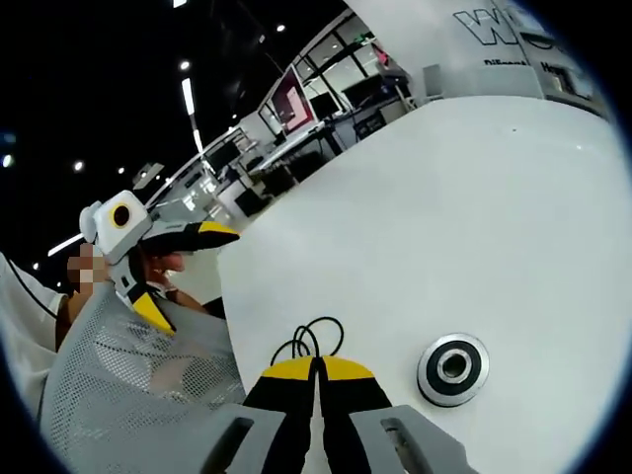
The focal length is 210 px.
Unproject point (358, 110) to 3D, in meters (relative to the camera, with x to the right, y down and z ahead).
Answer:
(0.420, -1.466, 1.721)

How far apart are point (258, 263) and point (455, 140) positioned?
43.8cm

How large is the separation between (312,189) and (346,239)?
26.5cm

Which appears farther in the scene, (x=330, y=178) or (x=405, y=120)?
(x=405, y=120)

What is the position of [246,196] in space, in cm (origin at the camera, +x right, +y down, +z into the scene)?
(-122.8, -101.4, 337.0)

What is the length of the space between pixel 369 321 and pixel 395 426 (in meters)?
0.110

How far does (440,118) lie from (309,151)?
80.06 inches

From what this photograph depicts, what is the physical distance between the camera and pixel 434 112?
0.530 metres

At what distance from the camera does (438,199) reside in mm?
209

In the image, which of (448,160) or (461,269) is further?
(448,160)

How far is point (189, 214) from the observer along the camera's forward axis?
448.3 cm

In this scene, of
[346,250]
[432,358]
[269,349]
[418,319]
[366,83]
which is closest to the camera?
[432,358]

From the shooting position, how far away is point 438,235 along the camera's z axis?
0.572ft

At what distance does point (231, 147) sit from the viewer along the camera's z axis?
9.753 feet

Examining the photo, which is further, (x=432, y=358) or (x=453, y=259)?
(x=453, y=259)

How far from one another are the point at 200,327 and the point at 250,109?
18.763 ft

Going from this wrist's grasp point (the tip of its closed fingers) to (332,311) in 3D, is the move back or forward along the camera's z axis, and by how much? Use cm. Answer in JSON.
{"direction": "forward", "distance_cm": 5.6}

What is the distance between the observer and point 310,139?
0.660m

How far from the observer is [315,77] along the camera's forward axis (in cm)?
300.9

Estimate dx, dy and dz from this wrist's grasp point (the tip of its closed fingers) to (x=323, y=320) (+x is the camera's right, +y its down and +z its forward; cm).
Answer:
(0.1, -0.3, 5.4)

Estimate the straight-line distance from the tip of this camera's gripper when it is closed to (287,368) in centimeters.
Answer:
4.6

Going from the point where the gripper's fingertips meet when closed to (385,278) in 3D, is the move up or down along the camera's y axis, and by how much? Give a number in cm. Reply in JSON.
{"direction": "up", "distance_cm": 4.0}

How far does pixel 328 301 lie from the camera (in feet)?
0.634

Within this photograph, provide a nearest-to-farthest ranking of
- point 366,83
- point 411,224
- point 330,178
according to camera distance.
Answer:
point 411,224 < point 330,178 < point 366,83

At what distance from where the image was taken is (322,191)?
427 mm

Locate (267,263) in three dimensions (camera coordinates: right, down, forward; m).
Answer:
(-0.078, 0.013, 0.319)

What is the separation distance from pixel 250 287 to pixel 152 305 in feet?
0.549
